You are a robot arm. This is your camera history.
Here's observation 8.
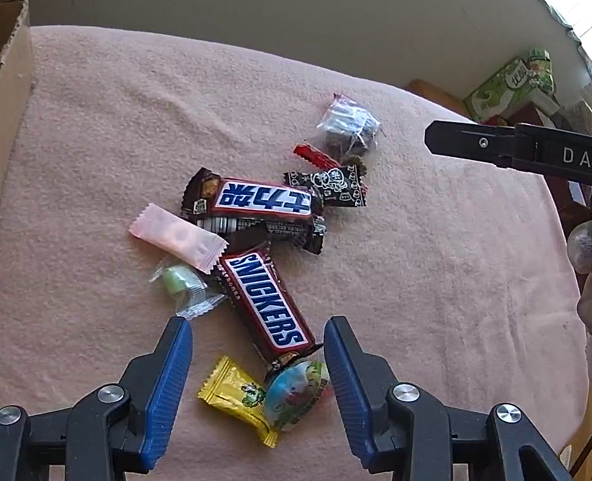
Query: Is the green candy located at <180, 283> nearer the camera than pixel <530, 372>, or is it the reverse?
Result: Checking the green candy located at <180, 283> against pixel <530, 372>, the one with less depth is the green candy located at <180, 283>.
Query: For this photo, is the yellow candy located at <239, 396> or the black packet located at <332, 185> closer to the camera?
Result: Checking the yellow candy located at <239, 396> against the black packet located at <332, 185>, the one with less depth is the yellow candy.
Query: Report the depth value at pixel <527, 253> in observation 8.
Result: The picture puts pixel <527, 253> in observation 8 at a depth of 33.8 cm.
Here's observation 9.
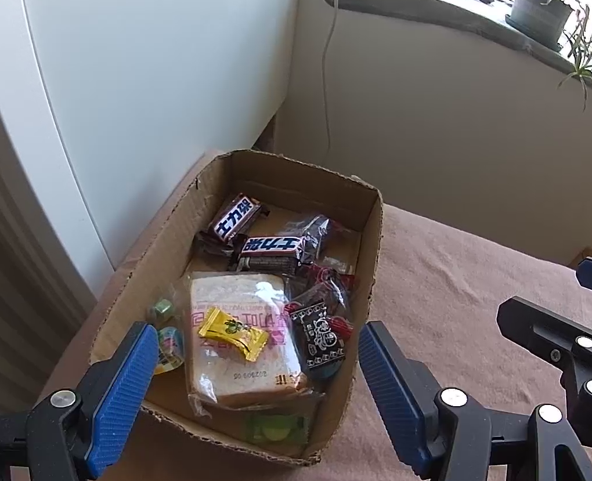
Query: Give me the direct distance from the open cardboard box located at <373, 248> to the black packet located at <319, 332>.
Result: The open cardboard box located at <373, 248> and the black packet located at <319, 332> are 9.2 cm apart.
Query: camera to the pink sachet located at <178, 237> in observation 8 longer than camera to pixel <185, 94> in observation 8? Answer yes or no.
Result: no
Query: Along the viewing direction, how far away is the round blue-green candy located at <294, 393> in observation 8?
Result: The range from the camera to the round blue-green candy located at <294, 393> in observation 8 is 15.7 cm.
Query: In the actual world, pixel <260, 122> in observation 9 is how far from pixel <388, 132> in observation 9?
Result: Straight-line distance, pixel <260, 122> in observation 9 to pixel <388, 132> in observation 9: 30.3 cm.
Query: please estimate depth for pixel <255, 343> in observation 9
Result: Pixel <255, 343> in observation 9 is at a depth of 24.3 cm.
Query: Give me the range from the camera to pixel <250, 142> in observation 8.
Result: The camera is separated from pixel <250, 142> in observation 8 by 22.4 cm.
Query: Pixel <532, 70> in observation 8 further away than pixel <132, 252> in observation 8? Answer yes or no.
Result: yes
